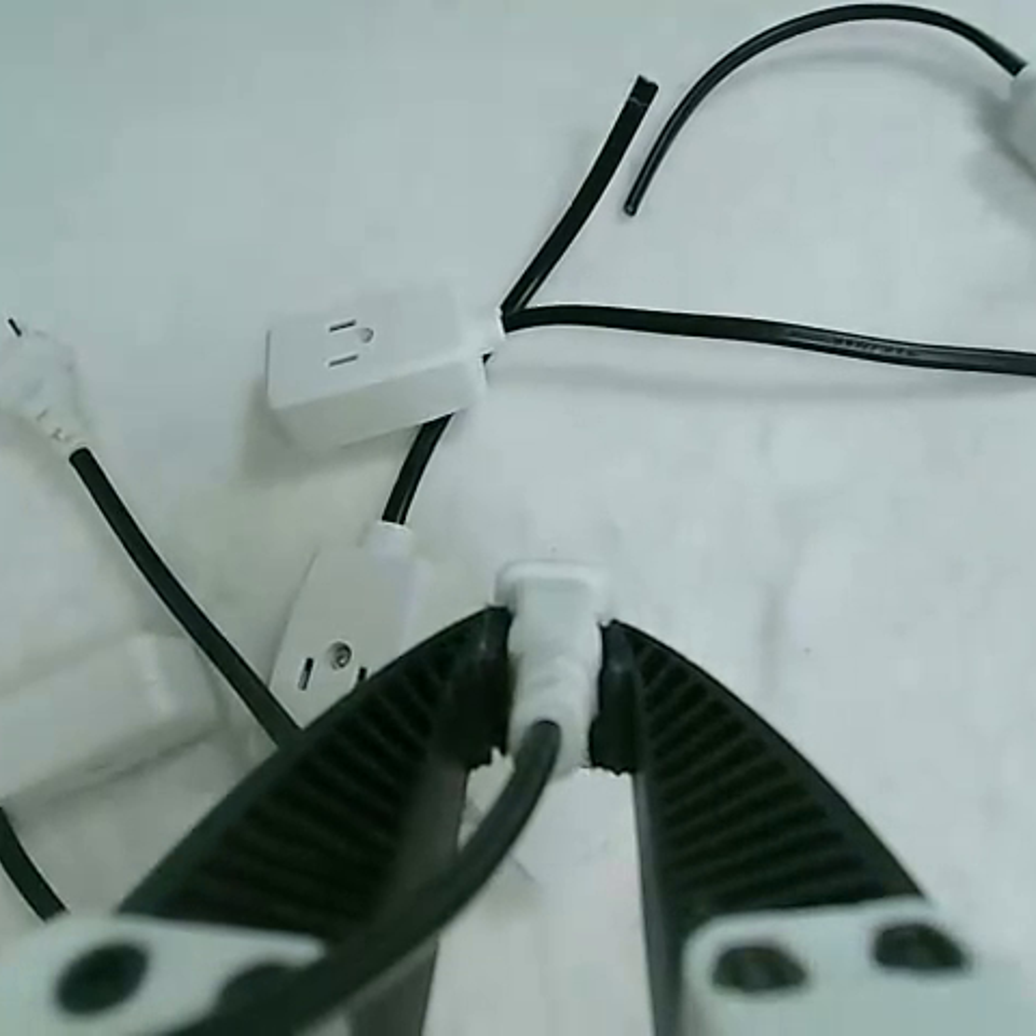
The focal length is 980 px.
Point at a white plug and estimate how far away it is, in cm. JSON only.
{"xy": [553, 672], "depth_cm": 12.2}
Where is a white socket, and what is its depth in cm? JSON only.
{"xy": [348, 626], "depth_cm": 20.7}
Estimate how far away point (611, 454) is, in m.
0.233
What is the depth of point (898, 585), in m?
0.212
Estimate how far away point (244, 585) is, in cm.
23.6
